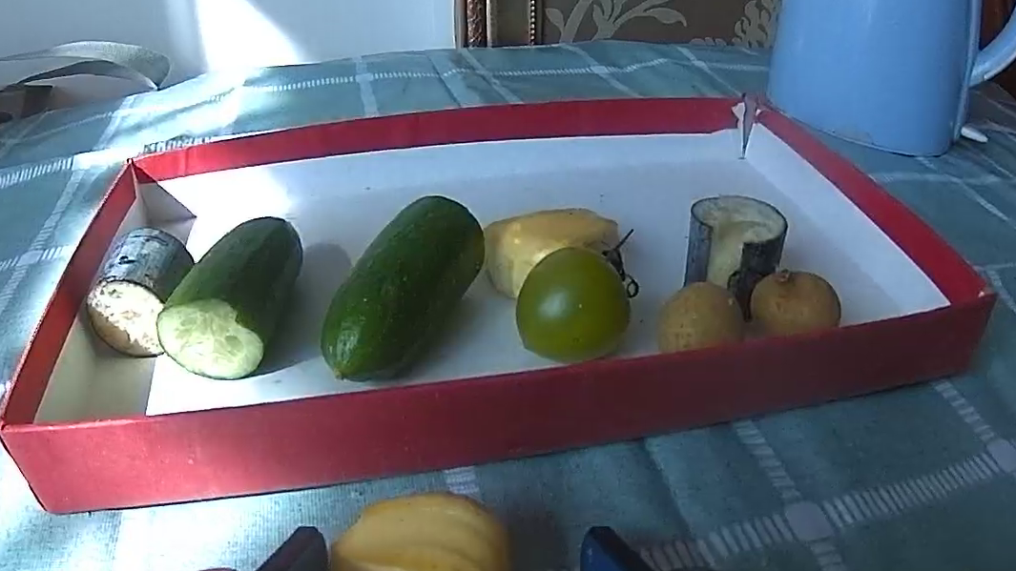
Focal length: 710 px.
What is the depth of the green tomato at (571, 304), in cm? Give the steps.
Actual size ~ 3.4 cm
Opposite edges: (516, 318), (625, 291)
Size in the image = sqrt((625 - 516)**2 + (318 - 291)**2) = 112 px
Depth = focal length * actual size / size in the image = 710 * 3.4 / 112 = 21.6 cm
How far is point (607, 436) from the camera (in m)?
0.193
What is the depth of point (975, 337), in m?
0.202
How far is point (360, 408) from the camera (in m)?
0.168
